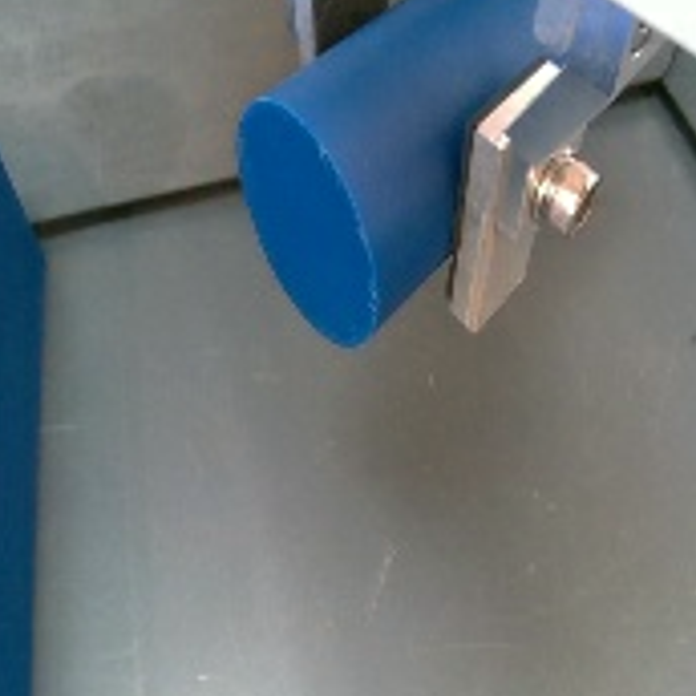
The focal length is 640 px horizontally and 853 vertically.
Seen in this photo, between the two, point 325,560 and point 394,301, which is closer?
point 394,301

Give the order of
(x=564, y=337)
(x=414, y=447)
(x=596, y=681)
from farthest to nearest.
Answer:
(x=564, y=337)
(x=414, y=447)
(x=596, y=681)

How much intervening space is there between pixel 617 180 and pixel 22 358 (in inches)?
9.43

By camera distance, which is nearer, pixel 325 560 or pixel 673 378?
pixel 325 560

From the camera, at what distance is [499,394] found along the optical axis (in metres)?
0.222

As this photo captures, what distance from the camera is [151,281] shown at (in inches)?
9.69

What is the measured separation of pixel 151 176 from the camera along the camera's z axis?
254 mm

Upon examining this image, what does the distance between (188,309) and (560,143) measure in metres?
0.162

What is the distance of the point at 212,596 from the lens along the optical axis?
0.627ft

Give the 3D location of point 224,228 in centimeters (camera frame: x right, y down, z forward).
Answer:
(-5.0, -3.6, 25.9)

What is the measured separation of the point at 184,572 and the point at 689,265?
210mm

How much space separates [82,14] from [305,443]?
0.149 metres

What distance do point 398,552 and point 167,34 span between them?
17.0cm

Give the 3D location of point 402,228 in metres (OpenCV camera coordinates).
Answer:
(0.010, -0.017, 0.118)

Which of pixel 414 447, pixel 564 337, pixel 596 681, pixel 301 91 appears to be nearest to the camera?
pixel 301 91

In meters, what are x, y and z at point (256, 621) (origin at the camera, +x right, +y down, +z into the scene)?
(-0.027, 0.060, 0.188)

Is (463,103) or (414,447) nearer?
(463,103)

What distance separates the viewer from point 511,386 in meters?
0.224

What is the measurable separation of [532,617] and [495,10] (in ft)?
0.422

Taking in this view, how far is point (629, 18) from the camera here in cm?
9.5

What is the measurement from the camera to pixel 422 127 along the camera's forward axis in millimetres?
119

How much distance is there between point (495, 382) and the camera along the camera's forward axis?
22.5 cm

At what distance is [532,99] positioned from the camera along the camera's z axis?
111mm
